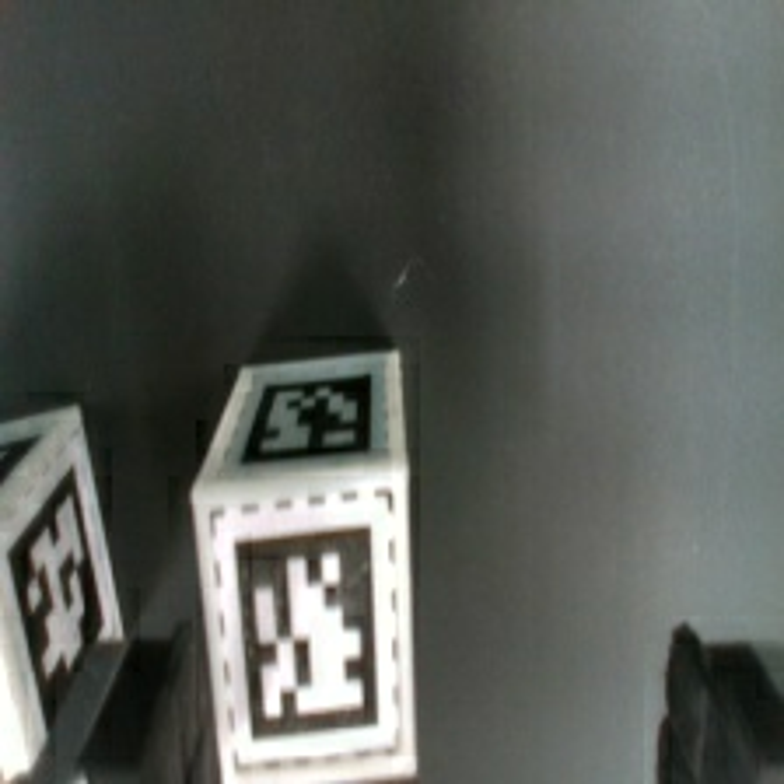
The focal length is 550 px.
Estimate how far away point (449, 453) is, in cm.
11.2
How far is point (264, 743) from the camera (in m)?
0.09
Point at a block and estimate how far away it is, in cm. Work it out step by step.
Position in the image: (299, 495)
Edge pixels: (202, 572), (409, 567)
Size in pixels = sqrt((409 - 202)^2 + (572 - 567)^2) = 207 px
True size ≈ 3.0 cm
Depth = focal length * true size / size in pixels = 550 * 3.0 / 207 = 8.0 cm
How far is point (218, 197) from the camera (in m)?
0.10
